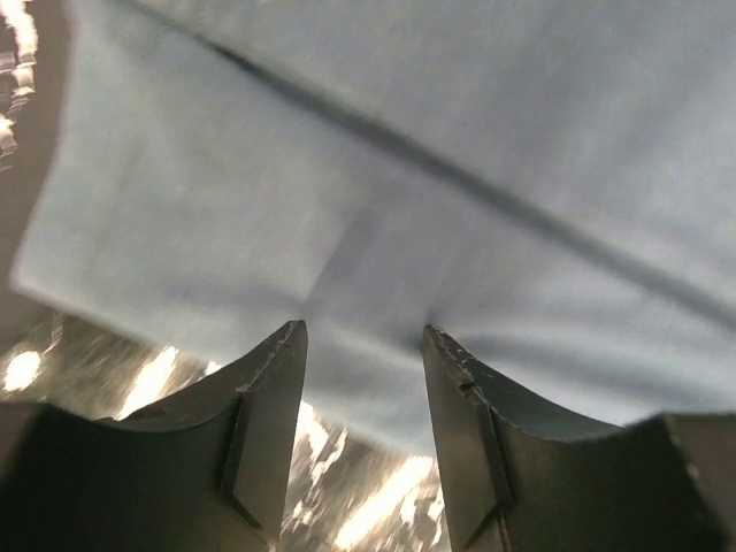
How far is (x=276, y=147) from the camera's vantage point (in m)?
0.138

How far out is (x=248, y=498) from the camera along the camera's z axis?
83 millimetres

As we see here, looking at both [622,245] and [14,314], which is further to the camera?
[14,314]

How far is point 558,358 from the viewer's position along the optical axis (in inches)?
6.32

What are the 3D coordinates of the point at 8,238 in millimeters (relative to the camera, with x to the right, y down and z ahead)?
(-130, -15, 160)

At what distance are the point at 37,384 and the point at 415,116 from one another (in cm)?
19.1

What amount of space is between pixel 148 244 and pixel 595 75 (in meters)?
0.149

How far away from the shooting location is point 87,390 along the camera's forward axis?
189mm

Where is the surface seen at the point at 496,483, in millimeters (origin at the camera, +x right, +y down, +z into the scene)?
(20, 32, 70)

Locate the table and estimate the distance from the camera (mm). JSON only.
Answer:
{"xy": [374, 506], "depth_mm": 204}

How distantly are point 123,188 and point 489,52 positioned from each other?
122 mm

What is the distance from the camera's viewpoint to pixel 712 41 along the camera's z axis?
0.382 feet

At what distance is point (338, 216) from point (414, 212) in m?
0.024

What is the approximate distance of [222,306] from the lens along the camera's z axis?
0.525 ft

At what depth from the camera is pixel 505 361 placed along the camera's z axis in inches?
6.35

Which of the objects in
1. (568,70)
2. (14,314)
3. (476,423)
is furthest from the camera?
(14,314)

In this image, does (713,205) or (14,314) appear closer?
(713,205)

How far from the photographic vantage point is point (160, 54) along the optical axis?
0.129m
